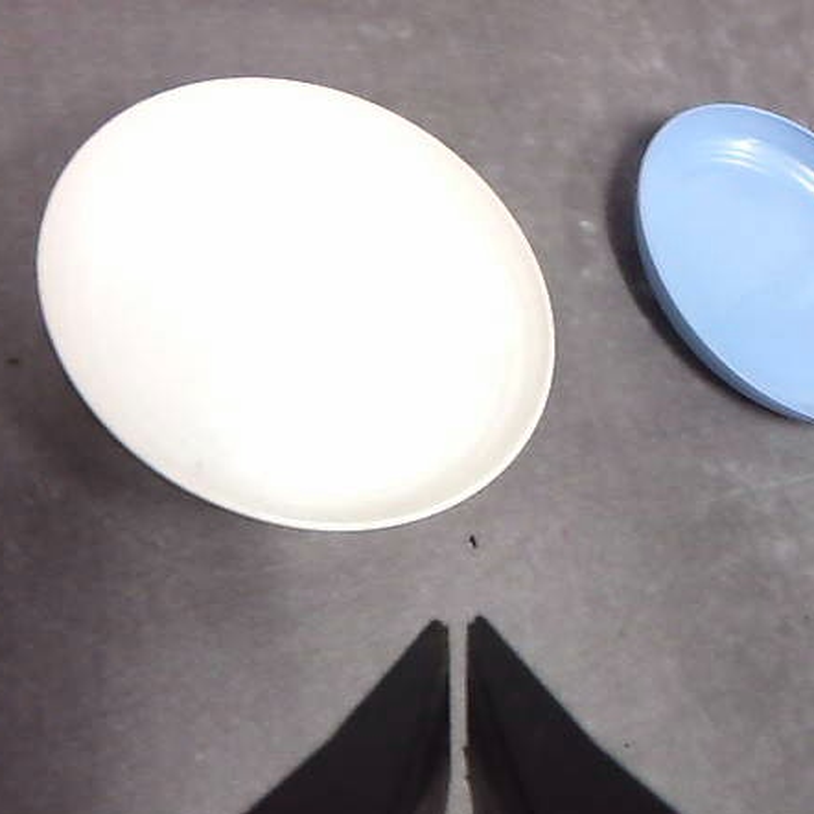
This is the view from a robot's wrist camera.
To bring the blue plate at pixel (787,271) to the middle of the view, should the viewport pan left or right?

Right

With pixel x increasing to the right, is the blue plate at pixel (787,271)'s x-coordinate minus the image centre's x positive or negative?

Positive

